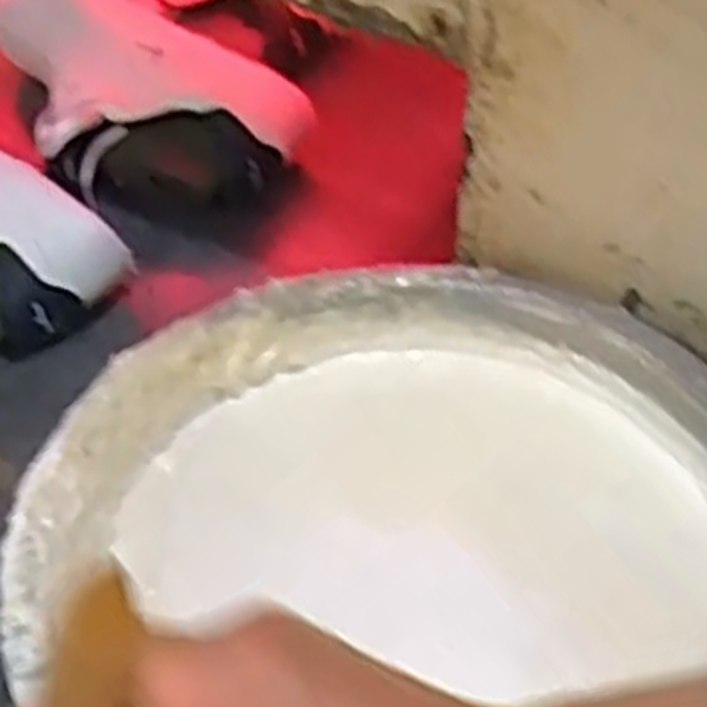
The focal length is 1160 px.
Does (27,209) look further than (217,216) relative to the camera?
No

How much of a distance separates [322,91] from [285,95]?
0.213ft

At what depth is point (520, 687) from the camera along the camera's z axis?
47.5cm

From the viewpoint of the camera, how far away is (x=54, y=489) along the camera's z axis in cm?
49.9

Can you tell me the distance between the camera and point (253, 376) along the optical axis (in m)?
0.582

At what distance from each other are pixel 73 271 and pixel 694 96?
0.387 meters

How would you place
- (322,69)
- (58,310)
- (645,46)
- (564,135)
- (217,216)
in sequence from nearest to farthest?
(645,46)
(564,135)
(58,310)
(217,216)
(322,69)

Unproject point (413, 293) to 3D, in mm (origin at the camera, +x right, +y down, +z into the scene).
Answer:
(31, -31, 597)

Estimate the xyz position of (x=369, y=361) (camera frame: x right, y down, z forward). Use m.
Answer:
(0.008, 0.004, 0.592)

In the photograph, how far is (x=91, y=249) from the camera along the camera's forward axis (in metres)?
0.719

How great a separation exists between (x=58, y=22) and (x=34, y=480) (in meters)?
0.474

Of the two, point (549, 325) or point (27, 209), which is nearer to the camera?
point (549, 325)

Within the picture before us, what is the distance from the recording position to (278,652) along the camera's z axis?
26.0cm

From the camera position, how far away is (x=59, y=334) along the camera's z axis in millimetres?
727

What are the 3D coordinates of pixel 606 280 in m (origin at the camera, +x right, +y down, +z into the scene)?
(0.132, -0.038, 0.598)

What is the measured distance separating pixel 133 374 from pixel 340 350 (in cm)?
10.8

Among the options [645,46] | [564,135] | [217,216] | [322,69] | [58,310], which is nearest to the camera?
[645,46]

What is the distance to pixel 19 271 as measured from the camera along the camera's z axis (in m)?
0.706

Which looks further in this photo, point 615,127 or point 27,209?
point 27,209

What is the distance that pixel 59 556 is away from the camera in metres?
0.482

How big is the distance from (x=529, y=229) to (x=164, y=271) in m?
0.271

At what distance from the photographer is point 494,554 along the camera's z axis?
51.9 centimetres

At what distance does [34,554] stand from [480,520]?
0.198 meters
